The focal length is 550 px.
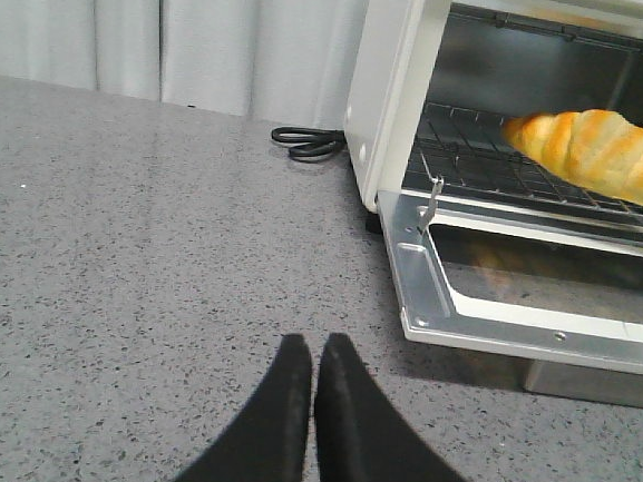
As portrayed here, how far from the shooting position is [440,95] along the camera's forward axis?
58.9cm

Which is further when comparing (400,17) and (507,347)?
(400,17)

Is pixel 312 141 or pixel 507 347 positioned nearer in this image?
pixel 507 347

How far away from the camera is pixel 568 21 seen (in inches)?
14.34

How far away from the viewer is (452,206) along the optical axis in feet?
1.327

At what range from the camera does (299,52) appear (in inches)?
24.79

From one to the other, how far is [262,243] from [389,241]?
97 millimetres

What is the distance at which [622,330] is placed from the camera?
1.011 ft

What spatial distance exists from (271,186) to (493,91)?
0.276m

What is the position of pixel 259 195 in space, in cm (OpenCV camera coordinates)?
(-5.3, -3.9, 46.4)

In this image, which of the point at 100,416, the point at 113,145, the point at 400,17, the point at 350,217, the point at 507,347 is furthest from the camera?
the point at 113,145

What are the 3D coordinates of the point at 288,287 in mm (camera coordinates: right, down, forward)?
(-21, 29, 346)

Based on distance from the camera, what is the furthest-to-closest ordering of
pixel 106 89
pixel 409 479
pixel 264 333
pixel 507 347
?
pixel 106 89
pixel 264 333
pixel 507 347
pixel 409 479

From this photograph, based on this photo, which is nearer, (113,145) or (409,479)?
(409,479)

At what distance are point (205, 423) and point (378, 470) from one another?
0.194 meters

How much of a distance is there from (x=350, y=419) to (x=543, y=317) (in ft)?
0.837

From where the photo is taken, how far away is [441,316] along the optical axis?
0.940 ft

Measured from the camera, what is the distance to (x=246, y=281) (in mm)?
346

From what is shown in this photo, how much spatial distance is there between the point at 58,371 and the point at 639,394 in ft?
0.967

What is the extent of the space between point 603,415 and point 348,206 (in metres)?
0.250

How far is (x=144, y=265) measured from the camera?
340mm

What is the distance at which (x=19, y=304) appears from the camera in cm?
29.0

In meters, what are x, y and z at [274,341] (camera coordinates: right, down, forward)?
(-0.025, 0.054, 0.299)
